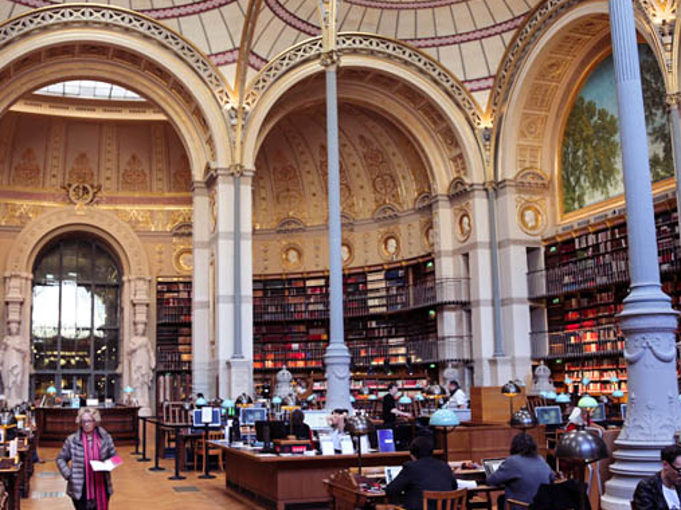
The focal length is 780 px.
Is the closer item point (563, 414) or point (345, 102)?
point (563, 414)

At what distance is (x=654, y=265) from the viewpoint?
23.9 feet

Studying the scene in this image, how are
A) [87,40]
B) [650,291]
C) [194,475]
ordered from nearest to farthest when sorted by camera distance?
[650,291], [194,475], [87,40]

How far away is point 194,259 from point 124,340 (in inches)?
187

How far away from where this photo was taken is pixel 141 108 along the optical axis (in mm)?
23985

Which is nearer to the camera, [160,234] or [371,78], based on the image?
[371,78]

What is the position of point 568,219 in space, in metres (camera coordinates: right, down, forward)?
(5.57, -0.86, 19.65)

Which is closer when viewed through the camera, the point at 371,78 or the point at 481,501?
the point at 481,501

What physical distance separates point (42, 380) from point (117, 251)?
4600 mm

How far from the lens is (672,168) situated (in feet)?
53.6

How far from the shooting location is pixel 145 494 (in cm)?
1080

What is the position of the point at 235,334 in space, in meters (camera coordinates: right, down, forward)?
(-2.61, 1.98, 19.29)

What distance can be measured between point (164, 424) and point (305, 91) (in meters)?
10.6

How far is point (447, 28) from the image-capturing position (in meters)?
20.3

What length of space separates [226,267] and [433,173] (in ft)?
20.5

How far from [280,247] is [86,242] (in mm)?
6238

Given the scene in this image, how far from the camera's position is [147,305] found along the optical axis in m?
23.9

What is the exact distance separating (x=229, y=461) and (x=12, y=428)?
4.15 meters

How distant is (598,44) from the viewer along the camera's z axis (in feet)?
61.3

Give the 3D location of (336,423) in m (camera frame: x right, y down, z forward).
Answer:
(-0.06, 2.30, 10.66)

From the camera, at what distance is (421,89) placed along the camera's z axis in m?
20.5

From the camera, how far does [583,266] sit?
18.3 m

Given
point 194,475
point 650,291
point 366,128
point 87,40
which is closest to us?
point 650,291
